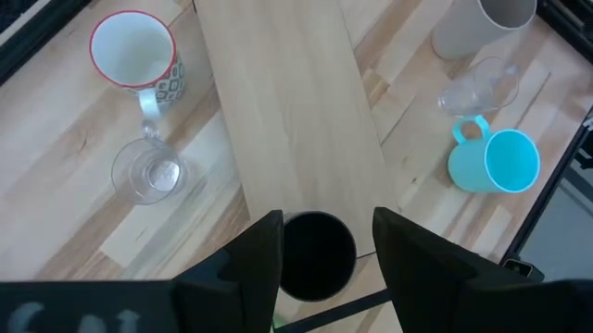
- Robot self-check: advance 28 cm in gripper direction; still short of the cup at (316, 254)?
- no
